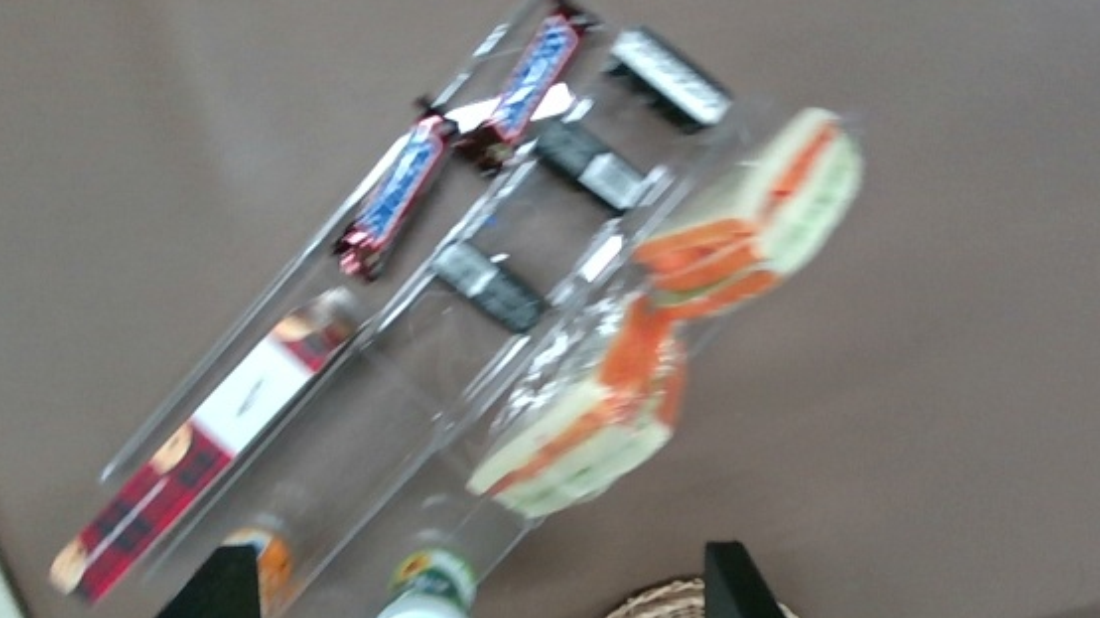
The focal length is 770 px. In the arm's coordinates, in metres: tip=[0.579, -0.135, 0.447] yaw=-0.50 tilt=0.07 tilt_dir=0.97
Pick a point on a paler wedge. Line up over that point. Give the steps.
Paler wedge: pixel (578, 416)
Where the gripper would land: (521, 340)
Gap right in the image ≈ 0.030 m
Gap up in the image ≈ -0.024 m
Image right, in the arm's axes = (cos(yaw), sin(yaw)) = (cos(-0.50), sin(-0.50)) = (0.878, -0.479)
Image up, in the arm's axes = (-sin(yaw), cos(yaw)) = (0.479, 0.878)
Move = gap right * image right + gap up * image up = 0.030 * (0.878, -0.479) + (-0.024) * (0.479, 0.878) = (0.015, -0.035) m
Goal = tip + move = (0.579, -0.135) + (0.015, -0.035) = (0.594, -0.170) m
Length of the move = sqrt(0.015^2 + (-0.035)^2) = 0.038 m
Lined up already (within 0.02 m)? 0.038 >= 0.02, so no
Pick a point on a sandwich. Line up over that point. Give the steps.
Sandwich: pixel (765, 219)
Where the gripper would land: (521, 340)
Gap right in the image ≈ 0.119 m
Gap up in the image ≈ 0.070 m
Image right, in the arm's axes = (cos(yaw), sin(yaw)) = (cos(-0.50), sin(-0.50)) = (0.878, -0.479)
Image up, in the arm's axes = (-sin(yaw), cos(yaw)) = (0.479, 0.878)
Move = gap right * image right + gap up * image up = 0.119 * (0.878, -0.479) + 0.070 * (0.479, 0.878) = (0.138, 0.004) m
Goal = tip + move = (0.579, -0.135) + (0.138, 0.004) = (0.717, -0.131) m
Length of the move = sqrt(0.138^2 + 0.004^2) = 0.138 m
Lined up already (within 0.02 m)? 0.138 >= 0.02, so no
